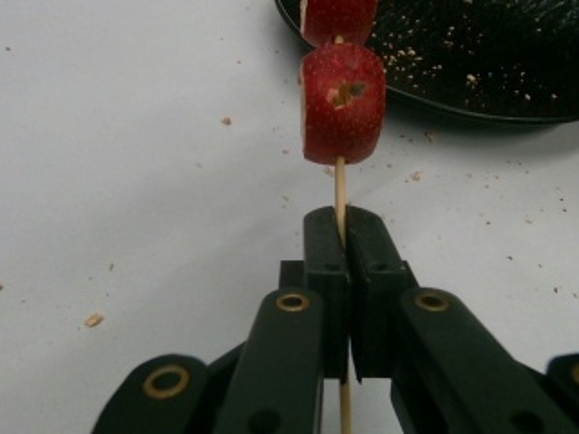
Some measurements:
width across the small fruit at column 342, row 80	19 mm
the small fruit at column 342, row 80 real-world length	27 mm
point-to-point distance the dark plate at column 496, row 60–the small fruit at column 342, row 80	177 mm
